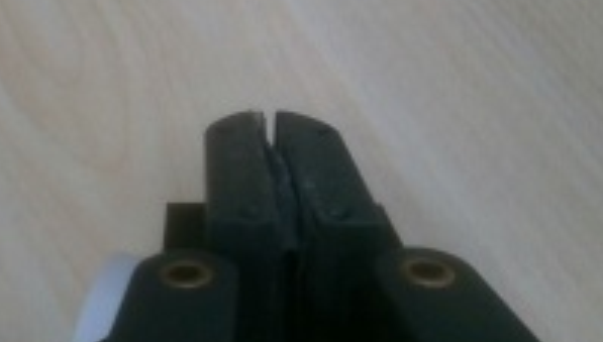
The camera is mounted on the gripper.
depth of point column 49, row 1
[a] 8.3 cm
[b] 13.8 cm
[b] 13.8 cm
depth of point column 231, row 83
[a] 13.3 cm
[b] 4.2 cm
[c] 6.2 cm
[d] 9.1 cm
[a] 13.3 cm
depth of point column 95, row 228
[a] 45.2 cm
[b] 23.5 cm
[c] 6.4 cm
[d] 12.3 cm
[d] 12.3 cm
depth of point column 562, row 319
[a] 18.5 cm
[b] 5.2 cm
[c] 7.9 cm
[d] 12.1 cm
[d] 12.1 cm
depth of point column 274, row 189
[a] 8.5 cm
[b] 16.6 cm
[c] 4.4 cm
[a] 8.5 cm
